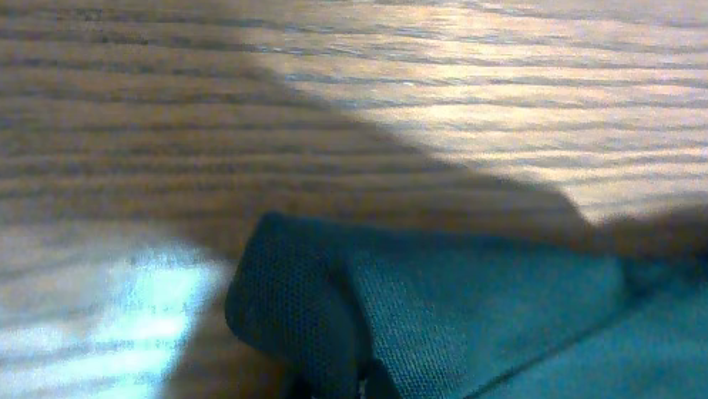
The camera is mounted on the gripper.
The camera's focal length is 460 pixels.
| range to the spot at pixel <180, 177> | 4.1 in |
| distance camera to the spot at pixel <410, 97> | 4.8 in |
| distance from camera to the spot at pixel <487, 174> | 5.4 in |
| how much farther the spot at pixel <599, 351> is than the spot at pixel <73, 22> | 2.6 in |
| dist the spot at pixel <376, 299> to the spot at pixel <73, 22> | 3.4 in |
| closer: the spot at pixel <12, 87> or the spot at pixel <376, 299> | The spot at pixel <12, 87> |
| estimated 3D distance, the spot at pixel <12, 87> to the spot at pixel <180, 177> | 1.4 in |
